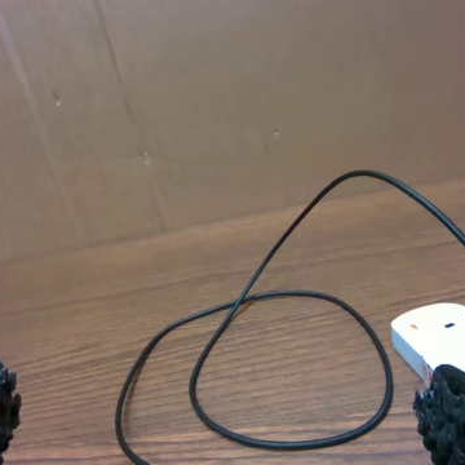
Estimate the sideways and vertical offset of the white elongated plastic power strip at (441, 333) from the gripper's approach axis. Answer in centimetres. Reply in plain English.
In the gripper's own frame, pointing the fingers straight at the white elongated plastic power strip at (441, 333) calls for a shift of 15.5 cm right and 12.3 cm down.
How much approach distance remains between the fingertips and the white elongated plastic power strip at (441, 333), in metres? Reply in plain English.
The along-axis distance from the fingertips to the white elongated plastic power strip at (441, 333) works out to 0.174 m.
